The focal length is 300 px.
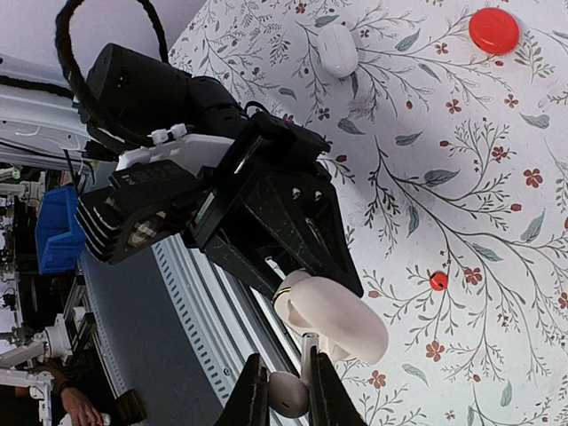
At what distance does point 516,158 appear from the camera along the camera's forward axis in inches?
7.71

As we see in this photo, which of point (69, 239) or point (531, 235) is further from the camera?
point (69, 239)

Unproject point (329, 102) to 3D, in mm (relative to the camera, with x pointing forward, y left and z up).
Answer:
(302, -47, 114)

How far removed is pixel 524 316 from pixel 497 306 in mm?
27

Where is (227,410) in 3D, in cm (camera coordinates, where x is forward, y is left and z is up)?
(6.2, 1.4, -4.9)

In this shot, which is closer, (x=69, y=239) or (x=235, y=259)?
(x=235, y=259)

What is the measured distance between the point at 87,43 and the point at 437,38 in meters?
0.610

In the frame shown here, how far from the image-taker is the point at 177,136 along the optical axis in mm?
133

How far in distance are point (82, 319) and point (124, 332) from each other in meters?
0.223

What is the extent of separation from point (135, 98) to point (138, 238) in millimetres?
99

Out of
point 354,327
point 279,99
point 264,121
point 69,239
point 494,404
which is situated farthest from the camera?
point 69,239

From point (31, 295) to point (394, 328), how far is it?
322.0cm

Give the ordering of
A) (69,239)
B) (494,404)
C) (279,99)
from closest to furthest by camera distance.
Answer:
(494,404), (279,99), (69,239)

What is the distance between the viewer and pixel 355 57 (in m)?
0.275

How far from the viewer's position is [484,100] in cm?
21.2

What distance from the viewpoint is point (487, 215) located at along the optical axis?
20.9 cm

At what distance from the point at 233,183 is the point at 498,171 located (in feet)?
0.685

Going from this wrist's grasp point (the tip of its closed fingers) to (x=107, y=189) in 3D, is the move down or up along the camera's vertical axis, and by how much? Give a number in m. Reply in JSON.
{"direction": "up", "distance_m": 0.061}

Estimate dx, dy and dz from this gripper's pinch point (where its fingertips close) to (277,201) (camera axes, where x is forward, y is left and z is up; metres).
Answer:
(0.054, 0.005, 0.057)

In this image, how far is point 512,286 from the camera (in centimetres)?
19.1

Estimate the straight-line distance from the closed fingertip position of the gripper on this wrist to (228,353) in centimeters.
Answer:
30.5

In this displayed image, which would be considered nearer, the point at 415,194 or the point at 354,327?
the point at 354,327

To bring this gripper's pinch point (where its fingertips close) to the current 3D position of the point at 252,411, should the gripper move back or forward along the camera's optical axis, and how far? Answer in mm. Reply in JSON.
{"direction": "back", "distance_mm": 32}

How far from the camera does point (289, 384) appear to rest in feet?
0.254

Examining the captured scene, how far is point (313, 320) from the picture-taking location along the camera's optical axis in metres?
0.116

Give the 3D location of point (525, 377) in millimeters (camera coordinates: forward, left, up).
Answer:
(171, -203, -140)

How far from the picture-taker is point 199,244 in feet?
0.581
